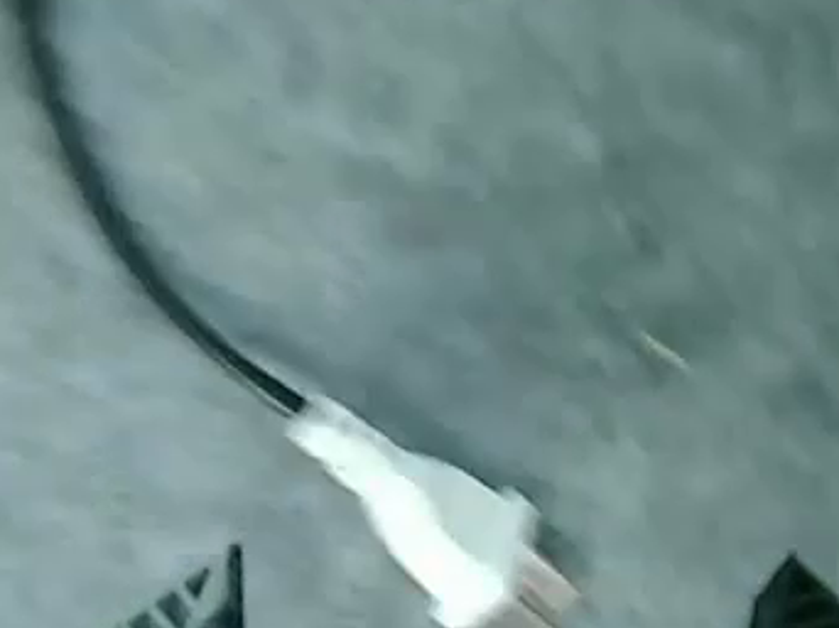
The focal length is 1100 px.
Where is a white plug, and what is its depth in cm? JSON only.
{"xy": [459, 533], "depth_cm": 16.2}
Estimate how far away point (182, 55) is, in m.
0.162
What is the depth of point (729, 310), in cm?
17.2
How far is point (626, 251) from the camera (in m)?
0.169
